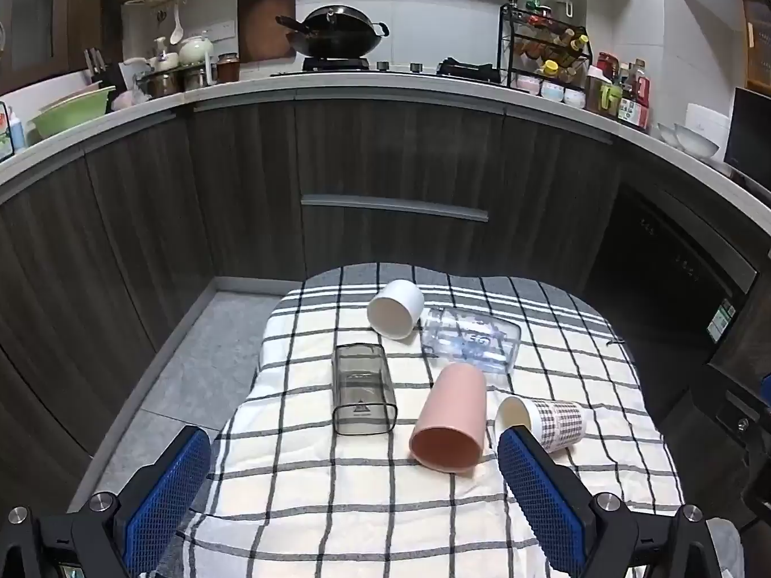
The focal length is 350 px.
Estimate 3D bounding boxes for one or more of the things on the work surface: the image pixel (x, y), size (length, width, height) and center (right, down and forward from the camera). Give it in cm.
pink cup: [448, 435]; [10.0, 7.0, 6.9]; [7.7, 12.9, 34.0] cm
gray transparent cup: [364, 403]; [8.4, 7.0, 4.1]; [-2.2, 11.1, 38.0] cm

